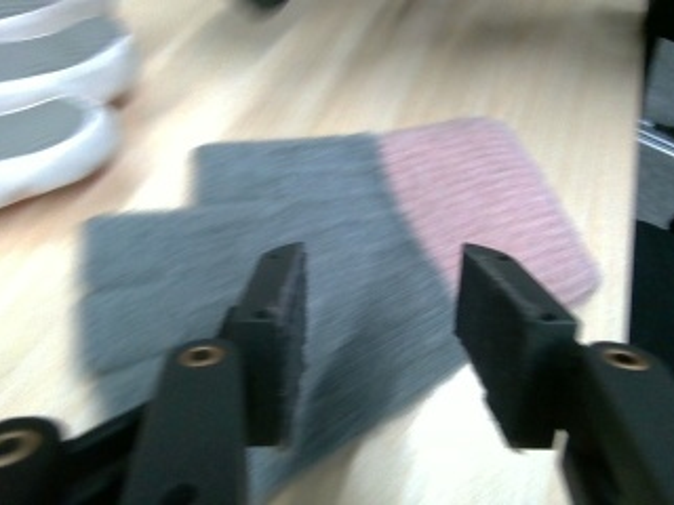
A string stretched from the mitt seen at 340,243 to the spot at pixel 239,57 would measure 0.097 m.
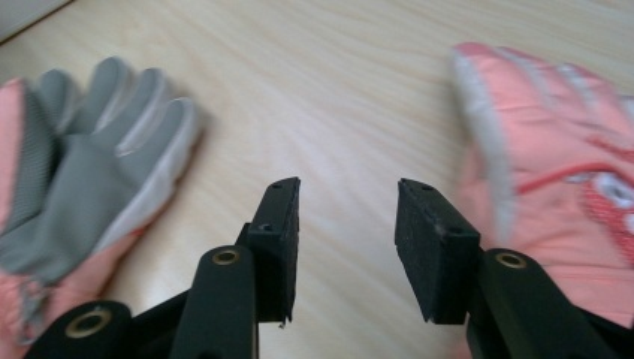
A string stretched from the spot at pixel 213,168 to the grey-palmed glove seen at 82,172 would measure 0.069 m.
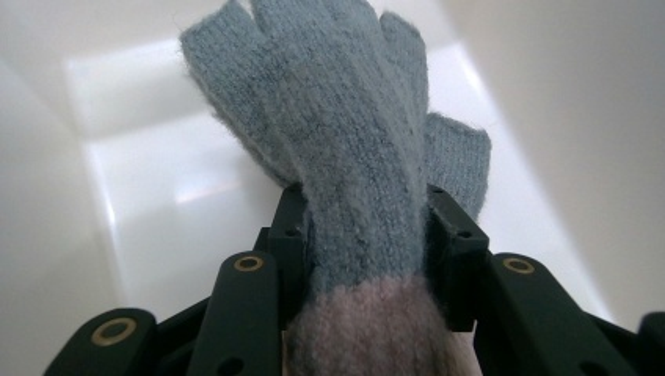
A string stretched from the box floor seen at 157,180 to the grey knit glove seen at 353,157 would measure 0.119 m.
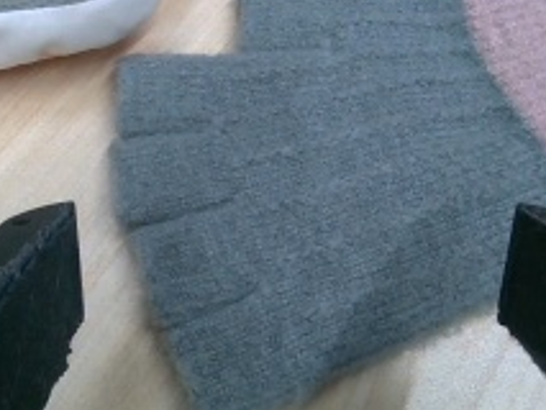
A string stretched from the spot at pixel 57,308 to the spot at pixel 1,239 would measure 0.014 m.
